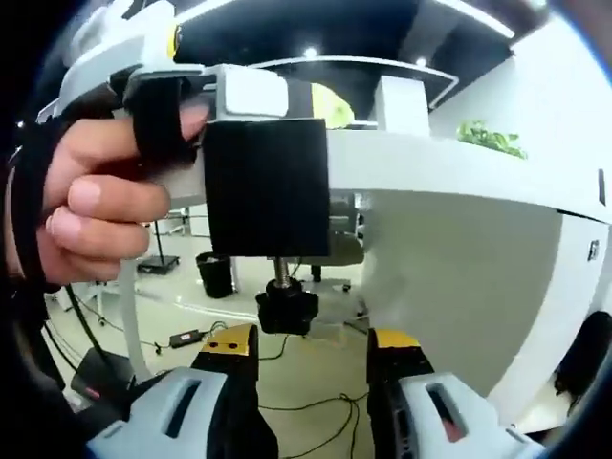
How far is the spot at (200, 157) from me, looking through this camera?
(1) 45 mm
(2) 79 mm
2
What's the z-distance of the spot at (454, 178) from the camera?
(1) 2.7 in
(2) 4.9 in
1
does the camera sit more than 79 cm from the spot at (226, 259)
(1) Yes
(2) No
1
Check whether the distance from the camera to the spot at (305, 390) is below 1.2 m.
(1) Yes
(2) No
1
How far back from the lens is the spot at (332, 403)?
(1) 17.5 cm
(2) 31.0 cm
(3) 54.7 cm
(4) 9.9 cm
3
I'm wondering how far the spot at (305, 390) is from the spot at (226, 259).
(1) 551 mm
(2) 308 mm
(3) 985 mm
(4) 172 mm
3
